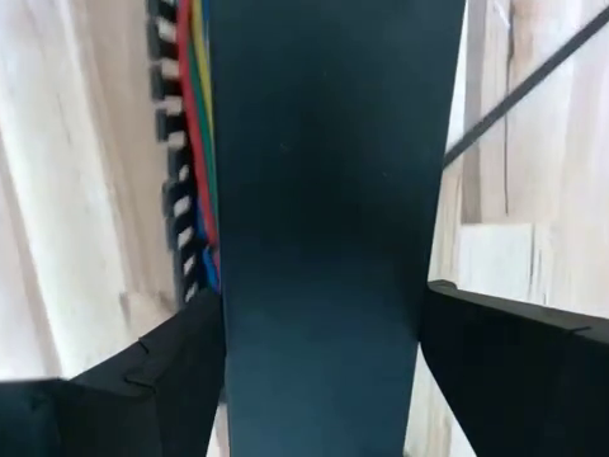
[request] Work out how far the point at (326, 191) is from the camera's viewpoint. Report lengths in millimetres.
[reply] I'd estimate 90 millimetres.
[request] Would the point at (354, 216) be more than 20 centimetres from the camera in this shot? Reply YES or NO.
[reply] NO
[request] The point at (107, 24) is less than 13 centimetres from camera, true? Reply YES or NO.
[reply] NO
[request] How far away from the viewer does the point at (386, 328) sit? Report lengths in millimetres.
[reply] The camera is 99 millimetres from the point at (386, 328).
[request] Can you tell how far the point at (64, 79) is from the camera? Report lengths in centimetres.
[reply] Maybe 18.7 centimetres.
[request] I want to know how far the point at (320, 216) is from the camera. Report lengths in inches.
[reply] The camera is 3.6 inches from the point at (320, 216).
